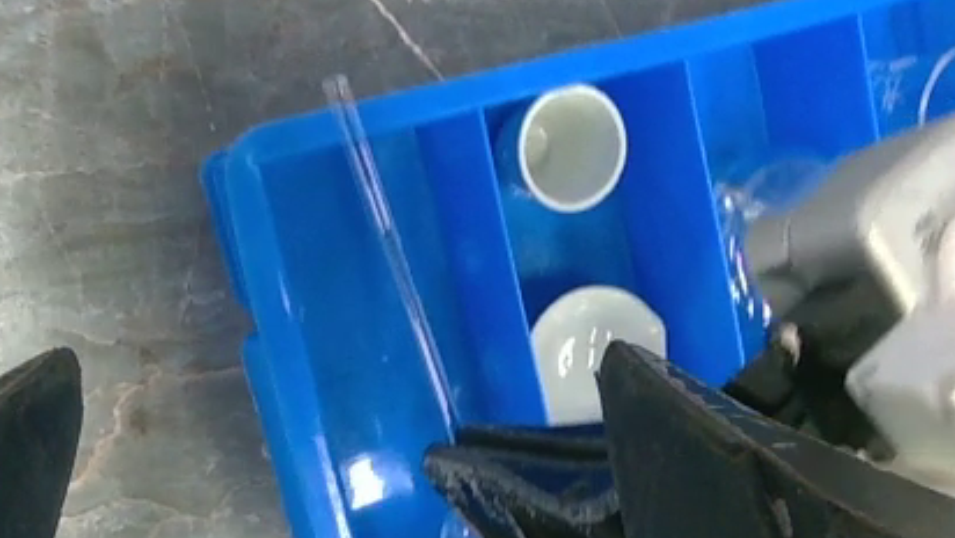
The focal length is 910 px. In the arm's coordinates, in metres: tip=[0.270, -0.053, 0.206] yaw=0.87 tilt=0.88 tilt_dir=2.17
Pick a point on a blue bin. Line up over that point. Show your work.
Blue bin: at (812, 75)
Where the gripper would land: (185, 284)
Gap right in the picture: about 0.257 m
Gap up in the picture: about 0.082 m
Picture right, in the arm's axes = (cos(yaw), sin(yaw)) = (cos(0.87), sin(0.87)) = (0.645, 0.764)
Picture up, in the arm's axes = (-sin(yaw), cos(yaw)) = (-0.764, 0.645)
Move = gap right * picture right + gap up * picture up = 0.257 * (0.645, 0.764) + 0.082 * (-0.764, 0.645) = (0.103, 0.249) m
New position = tip + move = (0.270, -0.053) + (0.103, 0.249) = (0.373, 0.196) m
Length of the move = sqrt(0.103^2 + 0.249^2) = 0.269 m
Lined up before the move (within 0.02 m)? 0.269 >= 0.02, so no
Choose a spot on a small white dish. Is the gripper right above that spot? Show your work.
Small white dish: at (585, 318)
Where the gripper would land: (185, 284)
Gap right in the picture: about 0.154 m
Gap up in the picture: about -0.017 m
Picture right, in the arm's axes = (cos(yaw), sin(yaw)) = (cos(0.87), sin(0.87)) = (0.645, 0.764)
Picture up, in the arm's axes = (-sin(yaw), cos(yaw)) = (-0.764, 0.645)
Move = gap right * picture right + gap up * picture up = 0.154 * (0.645, 0.764) + (-0.017) * (-0.764, 0.645) = (0.112, 0.107) m
New position = tip + move = (0.270, -0.053) + (0.112, 0.107) = (0.382, 0.054) m
Length of the move = sqrt(0.112^2 + 0.107^2) = 0.155 m
Lined up (within 0.02 m)? 0.155 >= 0.02, so no
